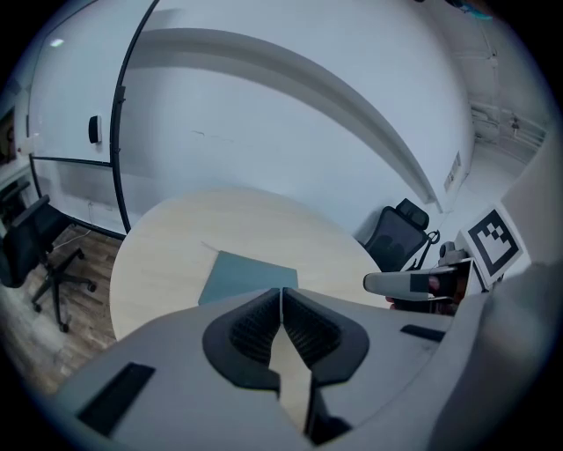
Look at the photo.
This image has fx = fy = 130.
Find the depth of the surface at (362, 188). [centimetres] Approx. 102.8 centimetres.
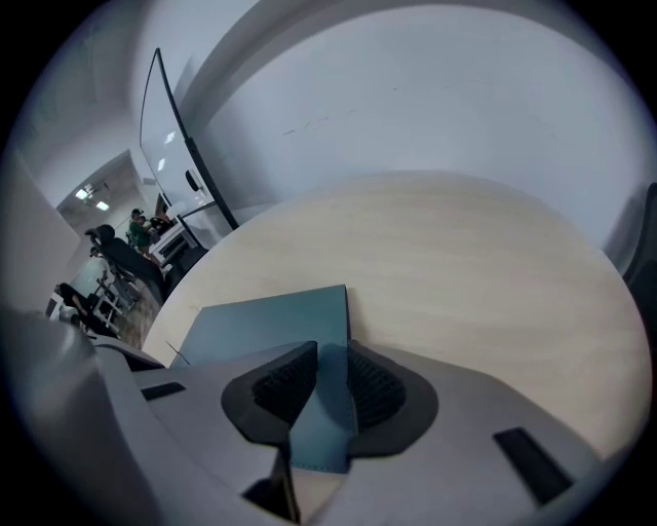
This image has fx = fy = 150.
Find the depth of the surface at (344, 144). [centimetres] Approx. 53.3 centimetres.
